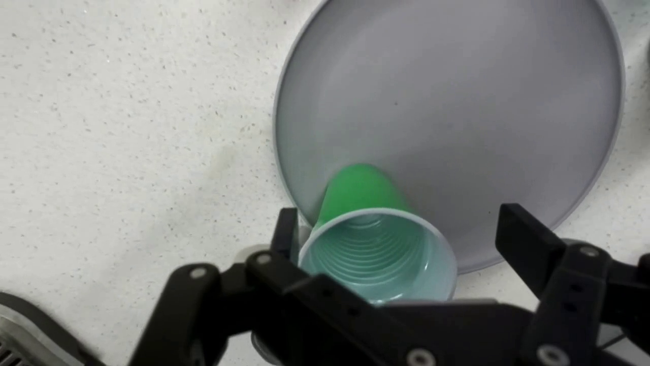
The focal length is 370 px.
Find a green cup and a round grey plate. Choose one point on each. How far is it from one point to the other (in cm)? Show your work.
Green cup: at (373, 245), depth ≈ 28.6 cm
Round grey plate: at (459, 92), depth ≈ 28.1 cm
Offset in the image plane ≈ 13.3 cm
Depth offset = 28.6 − 28.1 = 0.5 cm
Distance = √(offset in the image plane² + depth offset²) = √(13.3² + 0.5²) = 13.3 cm
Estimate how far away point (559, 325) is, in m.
0.080
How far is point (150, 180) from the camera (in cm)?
31.2
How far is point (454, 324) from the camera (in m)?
0.091
